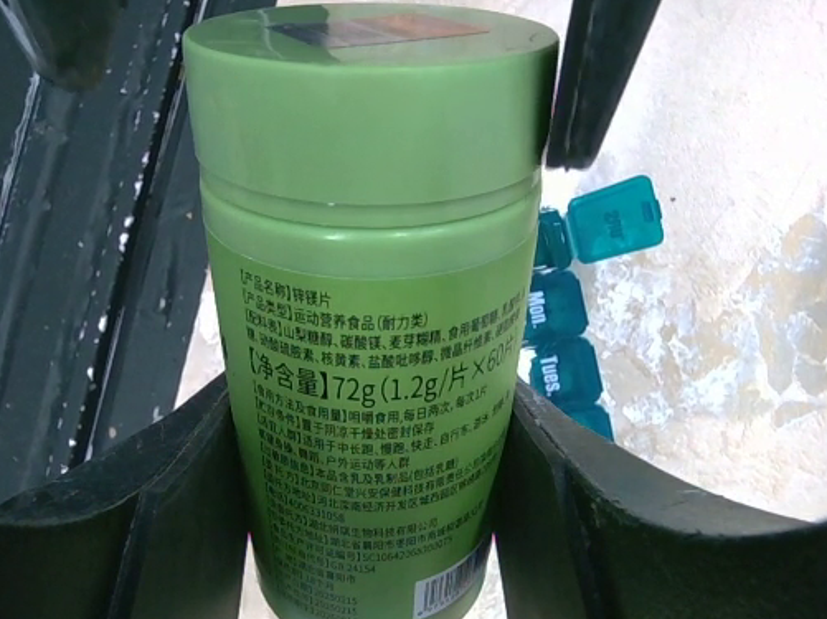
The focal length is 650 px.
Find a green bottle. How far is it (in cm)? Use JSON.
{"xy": [372, 134], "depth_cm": 8.2}
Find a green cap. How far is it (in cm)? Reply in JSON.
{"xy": [345, 104], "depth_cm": 8.1}
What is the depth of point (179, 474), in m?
0.08
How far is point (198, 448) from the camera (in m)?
0.09
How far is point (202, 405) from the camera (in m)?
0.11
